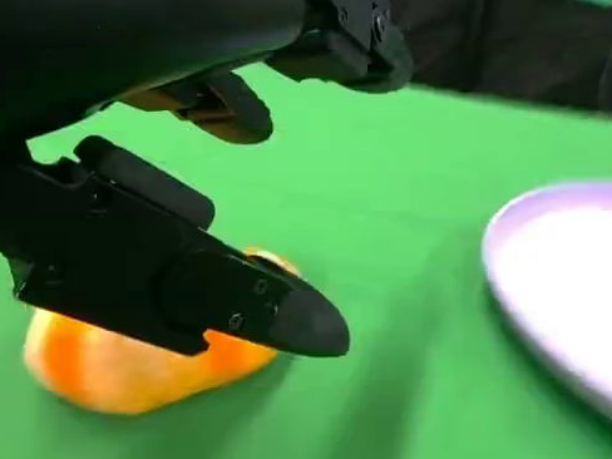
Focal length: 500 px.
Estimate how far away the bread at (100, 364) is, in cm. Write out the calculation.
Physical size ≈ 7.5 cm
Edge pixels: (24, 355), (233, 381)
Size in the image = √((233 − 24)² + (381 − 355)²) = 211 px
Distance = focal length × physical size / size in the image = 500 × 7.5 / 211 = 17.8 cm
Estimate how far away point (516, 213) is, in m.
0.28
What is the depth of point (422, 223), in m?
0.30
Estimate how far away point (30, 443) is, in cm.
16.5
